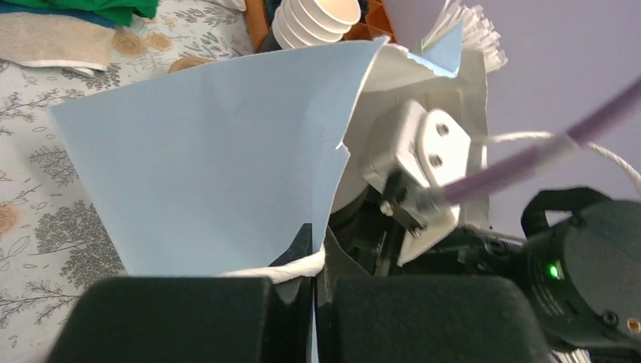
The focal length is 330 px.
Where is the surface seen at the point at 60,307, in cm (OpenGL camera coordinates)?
(-23.9, -11.2, -29.3)

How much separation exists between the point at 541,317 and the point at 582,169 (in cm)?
63.5

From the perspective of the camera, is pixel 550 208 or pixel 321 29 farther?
pixel 321 29

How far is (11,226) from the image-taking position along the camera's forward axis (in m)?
0.294

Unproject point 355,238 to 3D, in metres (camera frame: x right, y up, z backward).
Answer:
(0.019, -0.030, -0.181)

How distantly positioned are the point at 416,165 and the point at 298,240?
5.9 centimetres

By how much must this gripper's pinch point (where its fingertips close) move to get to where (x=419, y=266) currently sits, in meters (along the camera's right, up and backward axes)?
(0.060, -0.029, -0.043)

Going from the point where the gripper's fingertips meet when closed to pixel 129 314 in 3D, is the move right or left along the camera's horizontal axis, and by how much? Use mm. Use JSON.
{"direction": "left", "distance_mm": 17}

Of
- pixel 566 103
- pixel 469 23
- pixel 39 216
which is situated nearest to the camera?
pixel 39 216

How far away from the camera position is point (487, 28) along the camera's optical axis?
546 mm

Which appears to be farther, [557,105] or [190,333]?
[557,105]

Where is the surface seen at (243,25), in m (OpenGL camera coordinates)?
(-0.132, 0.267, -0.541)

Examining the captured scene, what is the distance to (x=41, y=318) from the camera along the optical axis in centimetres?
28.5

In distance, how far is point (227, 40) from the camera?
51.0 cm

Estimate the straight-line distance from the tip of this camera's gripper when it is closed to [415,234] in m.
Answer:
0.050

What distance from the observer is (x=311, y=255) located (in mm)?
100

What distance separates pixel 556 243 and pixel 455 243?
0.063m

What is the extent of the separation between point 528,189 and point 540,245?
655 mm

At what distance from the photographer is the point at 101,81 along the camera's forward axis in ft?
1.251

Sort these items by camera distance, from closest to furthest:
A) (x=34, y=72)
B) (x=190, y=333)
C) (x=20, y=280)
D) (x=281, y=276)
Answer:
(x=190, y=333) < (x=281, y=276) < (x=20, y=280) < (x=34, y=72)

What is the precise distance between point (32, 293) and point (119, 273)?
0.216ft

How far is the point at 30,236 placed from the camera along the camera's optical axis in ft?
0.980

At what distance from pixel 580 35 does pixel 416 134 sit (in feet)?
2.061

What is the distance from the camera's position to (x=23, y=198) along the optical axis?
0.305m

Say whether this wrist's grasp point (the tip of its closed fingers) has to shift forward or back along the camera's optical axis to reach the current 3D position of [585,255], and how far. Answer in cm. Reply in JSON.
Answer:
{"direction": "back", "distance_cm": 2.4}

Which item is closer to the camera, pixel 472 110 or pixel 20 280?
pixel 472 110

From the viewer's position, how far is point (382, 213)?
18.4cm
